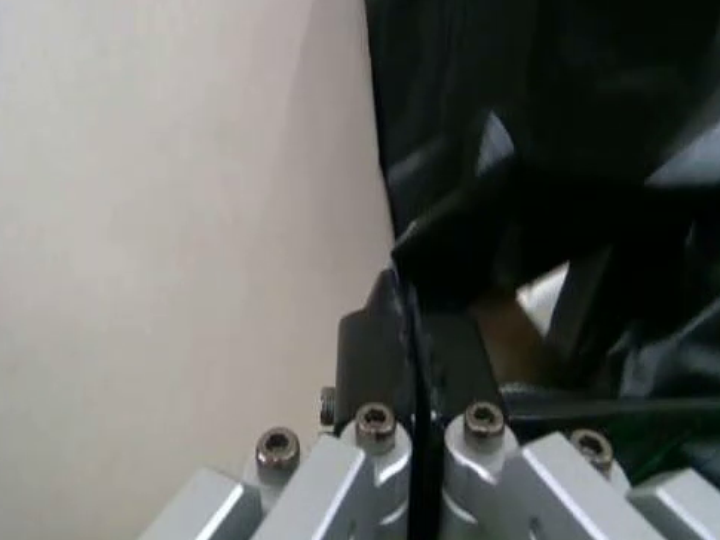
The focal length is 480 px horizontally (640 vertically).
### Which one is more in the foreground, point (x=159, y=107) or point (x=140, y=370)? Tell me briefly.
Point (x=159, y=107), by the look of it.

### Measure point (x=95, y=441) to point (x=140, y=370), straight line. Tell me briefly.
My estimate is 8.2 centimeters.

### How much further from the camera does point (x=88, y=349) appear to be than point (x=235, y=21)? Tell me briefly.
Approximately 6.4 centimeters.

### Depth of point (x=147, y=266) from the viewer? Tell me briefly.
Around 43.4 centimeters.

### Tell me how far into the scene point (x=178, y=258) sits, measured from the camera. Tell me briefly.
43.6 centimeters.

